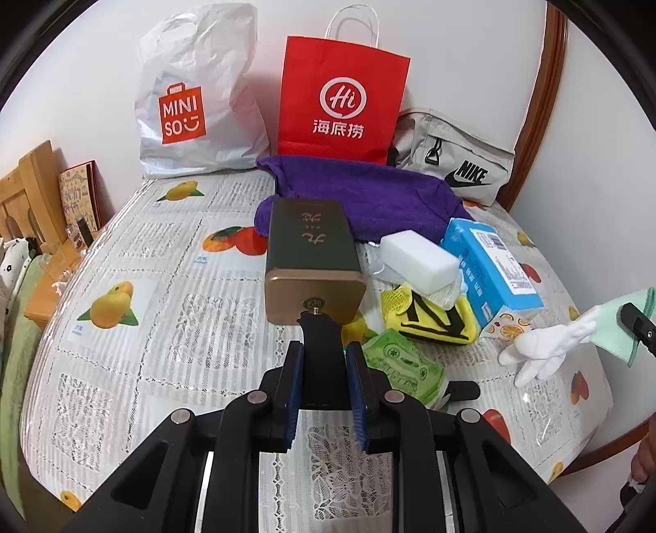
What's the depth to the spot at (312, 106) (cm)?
approx. 37.8 cm
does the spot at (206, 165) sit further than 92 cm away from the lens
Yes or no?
no
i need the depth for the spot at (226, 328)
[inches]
approx. 8.4 in
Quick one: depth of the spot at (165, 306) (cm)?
approx. 21.3 cm
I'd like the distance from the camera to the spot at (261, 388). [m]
approx. 0.087 m
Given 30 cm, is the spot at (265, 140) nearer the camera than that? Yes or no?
no
